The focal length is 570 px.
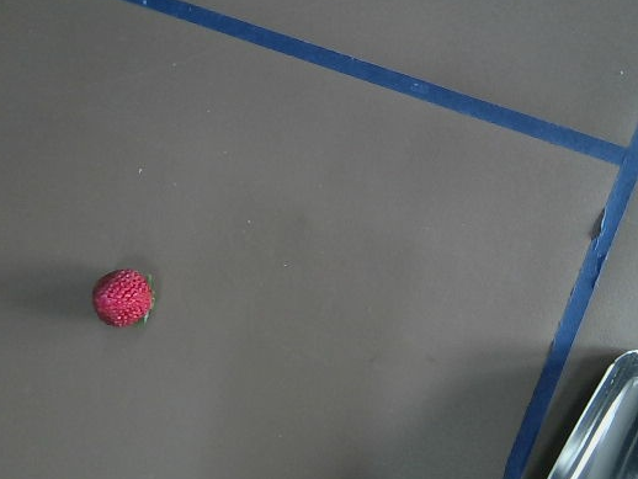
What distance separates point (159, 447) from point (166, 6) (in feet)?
0.837

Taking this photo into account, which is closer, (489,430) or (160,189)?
(489,430)

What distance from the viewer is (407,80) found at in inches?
12.34

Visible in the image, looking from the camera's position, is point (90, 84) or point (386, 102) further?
point (90, 84)

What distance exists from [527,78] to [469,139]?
0.145ft

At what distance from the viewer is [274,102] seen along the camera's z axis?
325 mm

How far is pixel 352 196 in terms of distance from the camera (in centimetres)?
31.7

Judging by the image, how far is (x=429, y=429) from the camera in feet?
1.012

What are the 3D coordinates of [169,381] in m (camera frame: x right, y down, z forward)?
(-0.087, 0.082, 0.332)

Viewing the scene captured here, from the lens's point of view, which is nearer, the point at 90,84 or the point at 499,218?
the point at 499,218

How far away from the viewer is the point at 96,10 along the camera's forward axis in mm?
342

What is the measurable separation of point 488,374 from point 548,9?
7.83 inches

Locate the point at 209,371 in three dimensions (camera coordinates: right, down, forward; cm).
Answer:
(-6.3, 7.6, 32.9)

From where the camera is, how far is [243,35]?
1.077 feet

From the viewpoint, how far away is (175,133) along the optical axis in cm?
33.4

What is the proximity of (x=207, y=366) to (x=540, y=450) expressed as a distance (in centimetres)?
19.0

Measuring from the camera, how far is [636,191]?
0.964ft

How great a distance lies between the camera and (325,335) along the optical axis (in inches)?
12.54

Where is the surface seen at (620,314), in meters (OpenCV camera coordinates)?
(0.160, 0.040, 0.294)

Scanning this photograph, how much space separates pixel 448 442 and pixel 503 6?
23.8 cm

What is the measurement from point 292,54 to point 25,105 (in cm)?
16.3
